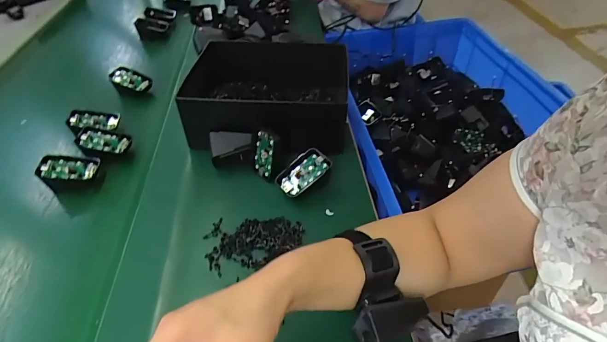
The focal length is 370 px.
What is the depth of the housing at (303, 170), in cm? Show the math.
Edge pixels: (281, 190), (324, 154)
True size ≈ 7.3 cm
Size in the image = √((324 - 281)² + (190 - 154)²) = 56 px
Distance = focal length × true size / size in the image = 370 × 7.3 / 56 = 48.2 cm
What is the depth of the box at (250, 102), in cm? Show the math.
Edge pixels: (175, 98), (347, 103)
True size ≈ 28.1 cm
Size in the image = √((347 - 175)² + (103 - 98)²) = 172 px
Distance = focal length × true size / size in the image = 370 × 28.1 / 172 = 60.4 cm
